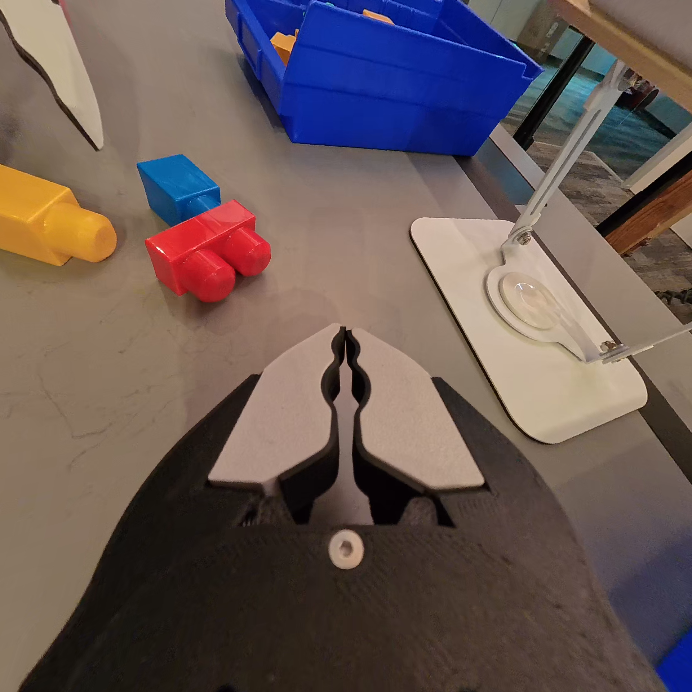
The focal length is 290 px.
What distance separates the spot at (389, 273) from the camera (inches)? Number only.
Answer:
9.6
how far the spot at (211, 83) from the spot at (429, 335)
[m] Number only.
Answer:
0.349
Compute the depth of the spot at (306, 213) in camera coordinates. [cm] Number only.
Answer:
25.1
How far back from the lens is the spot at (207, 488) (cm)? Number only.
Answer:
6.4
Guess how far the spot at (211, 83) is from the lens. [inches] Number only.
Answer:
12.1
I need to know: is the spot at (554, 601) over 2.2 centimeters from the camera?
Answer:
Yes.
